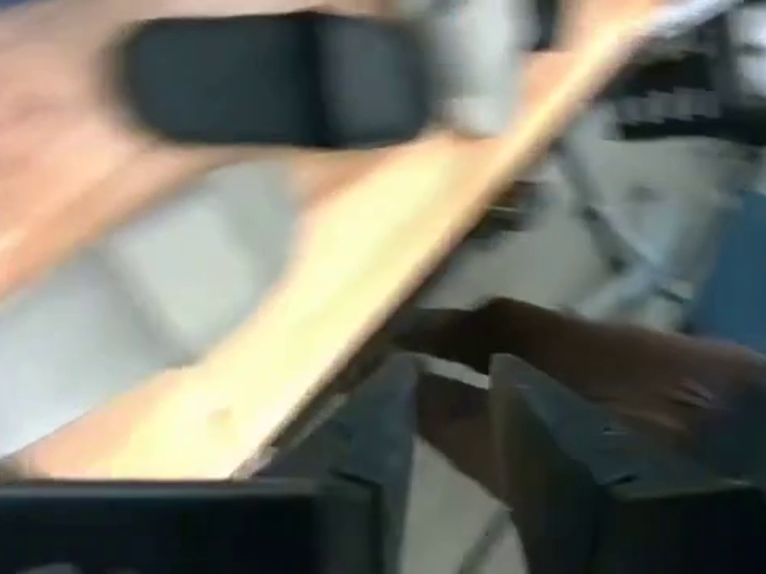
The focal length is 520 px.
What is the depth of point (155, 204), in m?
0.346
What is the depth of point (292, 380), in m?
0.437
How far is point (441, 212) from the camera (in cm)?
48.6
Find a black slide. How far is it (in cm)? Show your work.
Position in the image: (300, 78)
Edge pixels: (120, 79), (426, 79)
Apparent size = 426 - 120 = 306 px
Actual size ~ 21.1 cm
Depth = focal length * actual size / apparent size = 520 * 21.1 / 306 = 35.9 cm
